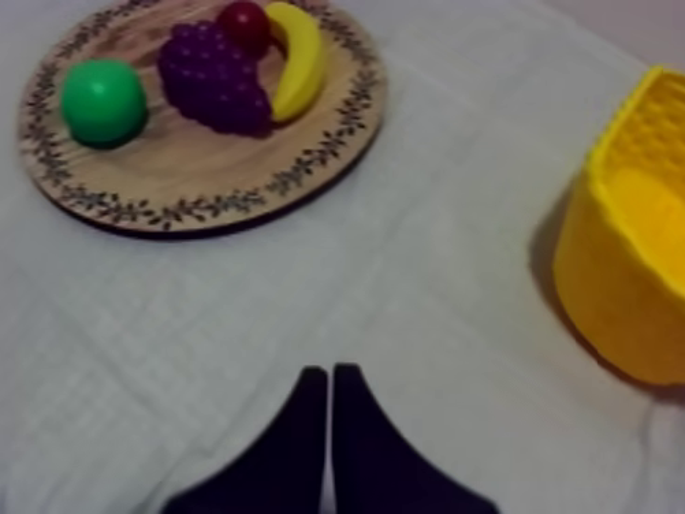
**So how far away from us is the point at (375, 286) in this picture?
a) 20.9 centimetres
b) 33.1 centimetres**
b

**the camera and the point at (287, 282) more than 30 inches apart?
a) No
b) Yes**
a

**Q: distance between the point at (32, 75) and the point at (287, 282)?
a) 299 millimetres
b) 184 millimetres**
a

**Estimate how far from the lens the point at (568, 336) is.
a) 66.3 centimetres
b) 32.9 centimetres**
b

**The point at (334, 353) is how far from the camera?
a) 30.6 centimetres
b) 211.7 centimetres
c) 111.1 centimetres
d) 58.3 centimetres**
a

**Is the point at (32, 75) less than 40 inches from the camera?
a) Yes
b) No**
a

